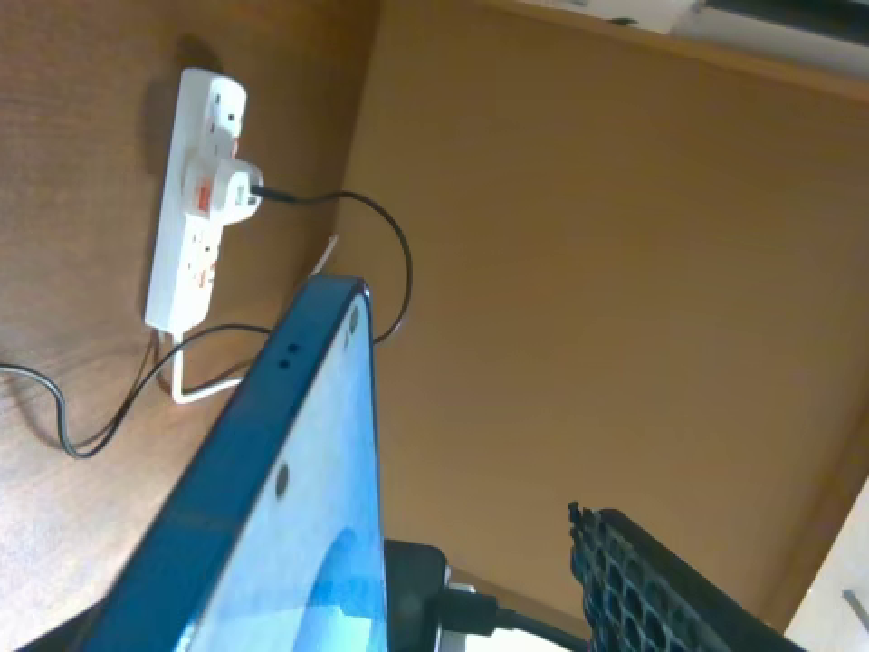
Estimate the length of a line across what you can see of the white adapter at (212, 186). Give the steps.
Actual span ≈ 20.5 cm
Edges: (190, 327), (230, 78)
Apparent span = sqrt((230 - 190)^2 + (327 - 78)^2) = 252 px
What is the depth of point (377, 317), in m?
0.87
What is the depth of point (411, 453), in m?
0.90
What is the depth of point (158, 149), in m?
0.43
